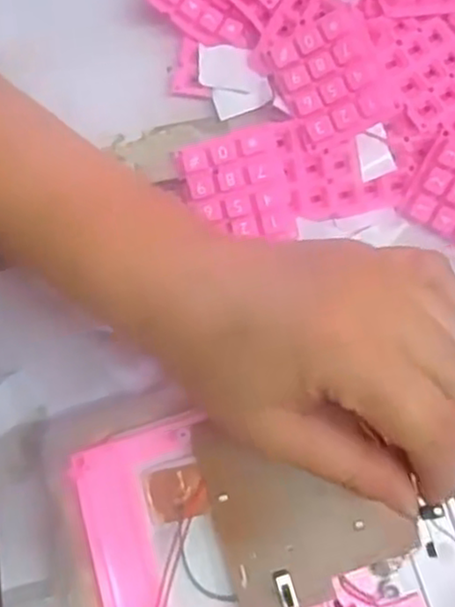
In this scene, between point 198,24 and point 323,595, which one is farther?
point 198,24

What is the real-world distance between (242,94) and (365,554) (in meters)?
0.214

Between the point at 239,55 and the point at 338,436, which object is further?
the point at 239,55

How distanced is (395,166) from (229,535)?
18.4cm

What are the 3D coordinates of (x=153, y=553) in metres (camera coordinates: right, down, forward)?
(-0.029, 0.097, 0.298)

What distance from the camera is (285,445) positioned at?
24.1cm

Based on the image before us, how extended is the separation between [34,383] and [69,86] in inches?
6.09

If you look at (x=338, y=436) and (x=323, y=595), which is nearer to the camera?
(x=338, y=436)

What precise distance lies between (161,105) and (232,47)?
48 millimetres

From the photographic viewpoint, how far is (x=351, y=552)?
288 mm

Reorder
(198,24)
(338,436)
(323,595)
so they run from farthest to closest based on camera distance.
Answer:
(198,24)
(323,595)
(338,436)

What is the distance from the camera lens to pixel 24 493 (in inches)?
13.00

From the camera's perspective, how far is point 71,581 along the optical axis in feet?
0.952

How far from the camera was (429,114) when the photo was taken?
0.334 meters

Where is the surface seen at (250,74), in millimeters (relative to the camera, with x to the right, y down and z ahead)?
(12, -118, 346)

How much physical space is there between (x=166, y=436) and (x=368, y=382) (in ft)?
0.378

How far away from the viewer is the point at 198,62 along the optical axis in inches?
13.68

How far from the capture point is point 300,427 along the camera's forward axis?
241mm

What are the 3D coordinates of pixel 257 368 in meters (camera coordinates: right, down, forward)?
(0.010, 0.019, 0.227)

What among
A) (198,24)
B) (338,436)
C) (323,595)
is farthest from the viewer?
(198,24)

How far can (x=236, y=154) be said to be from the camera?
1.103 ft

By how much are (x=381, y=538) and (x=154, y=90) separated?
235 millimetres

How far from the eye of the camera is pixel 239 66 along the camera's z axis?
1.143ft
